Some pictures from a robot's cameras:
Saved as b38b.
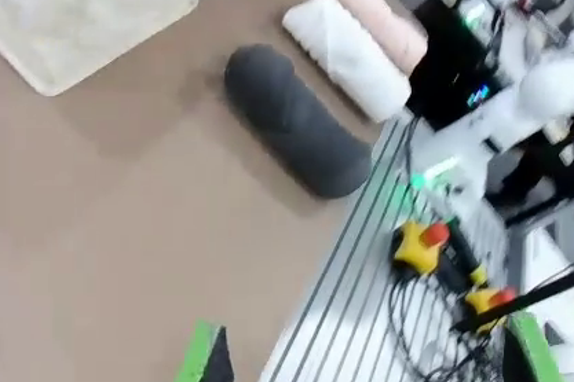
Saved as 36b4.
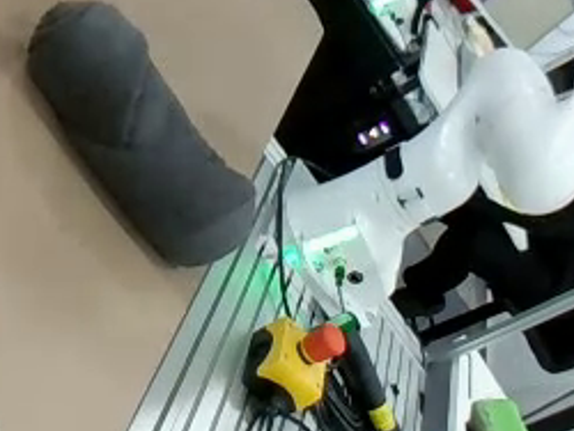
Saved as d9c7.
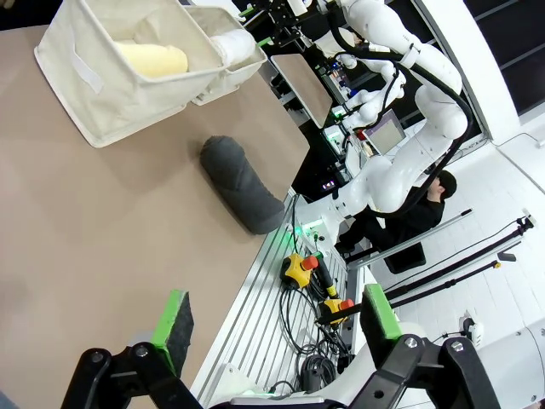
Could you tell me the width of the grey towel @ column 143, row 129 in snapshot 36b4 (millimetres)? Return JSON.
{"answer_mm": 82}
